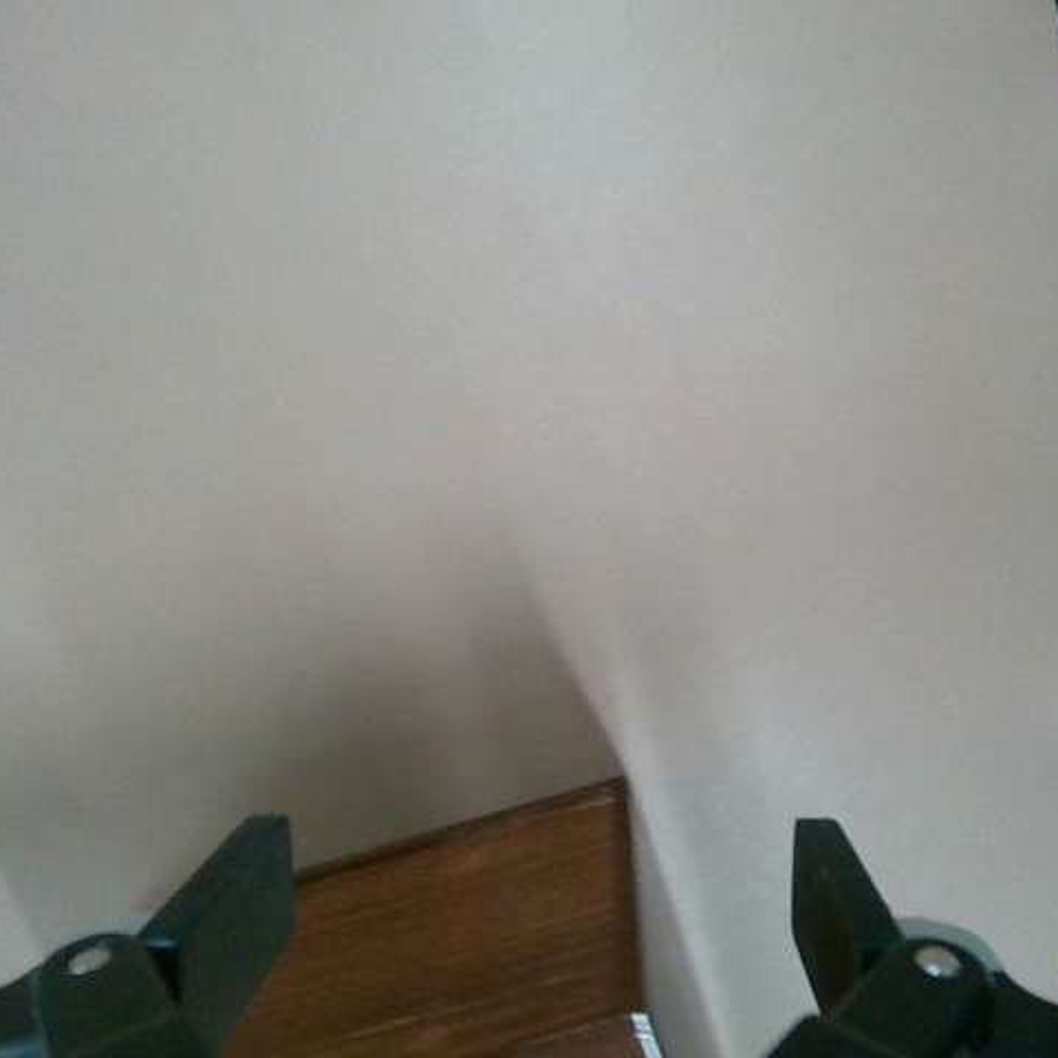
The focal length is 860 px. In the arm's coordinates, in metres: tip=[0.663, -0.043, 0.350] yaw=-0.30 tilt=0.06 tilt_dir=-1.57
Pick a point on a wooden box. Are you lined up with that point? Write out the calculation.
Wooden box: at (466, 948)
Spot straight below the gripper: (569, 557)
Gap right in the image: about -0.052 m
Gap up in the image: about -0.168 m
Image right, in the arm's axes = (cos(yaw), sin(yaw)) = (cos(-0.30), sin(-0.30)) = (0.955, -0.296)
Image up, in the arm's axes = (-sin(yaw), cos(yaw)) = (0.296, 0.955)
Move = gap right * image right + gap up * image up = -0.052 * (0.955, -0.296) + (-0.168) * (0.296, 0.955) = (-0.099, -0.145) m
Goal = tip + move = (0.663, -0.043) + (-0.099, -0.145) = (0.564, -0.188) m
Distance to move = sqrt((-0.099)^2 + (-0.145)^2) = 0.176 m
Lined up (within 0.02 m)? 0.176 >= 0.02, so no
